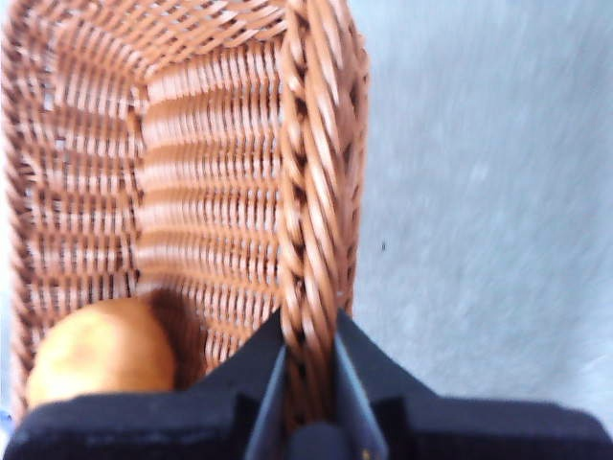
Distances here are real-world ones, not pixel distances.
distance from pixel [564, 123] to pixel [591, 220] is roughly 6.8 cm
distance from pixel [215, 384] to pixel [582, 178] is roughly 27.8 cm
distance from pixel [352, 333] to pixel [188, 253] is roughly 10.5 cm
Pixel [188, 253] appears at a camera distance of 18.8 cm.
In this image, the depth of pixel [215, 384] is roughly 8.2 cm.
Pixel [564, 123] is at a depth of 28.8 cm.
